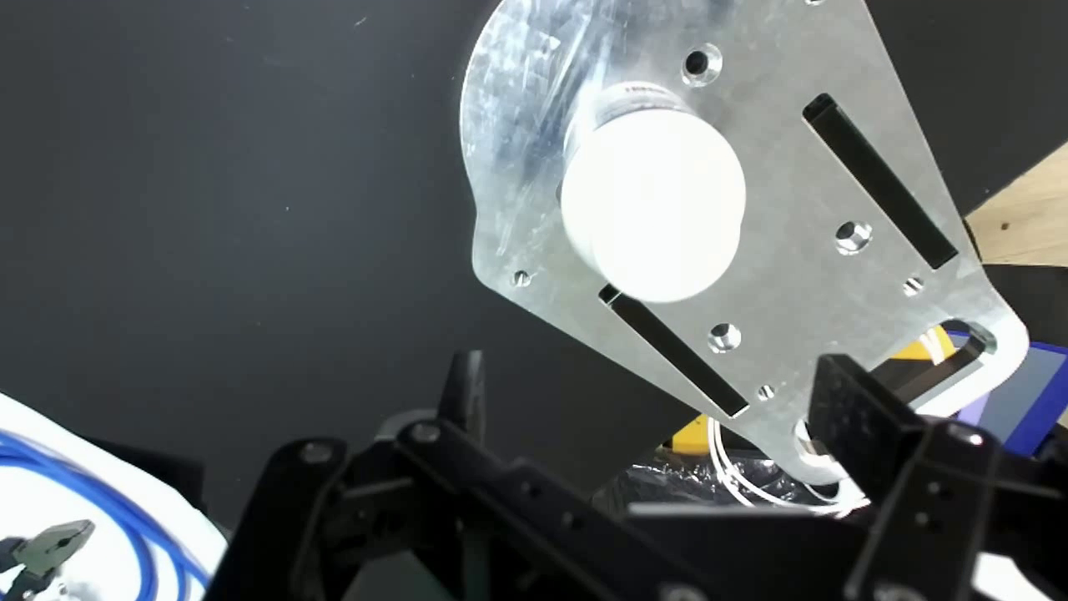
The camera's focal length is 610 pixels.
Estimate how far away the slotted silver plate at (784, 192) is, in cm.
25.0
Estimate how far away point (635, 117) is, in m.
0.181
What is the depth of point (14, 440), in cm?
36.3
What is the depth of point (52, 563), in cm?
41.5
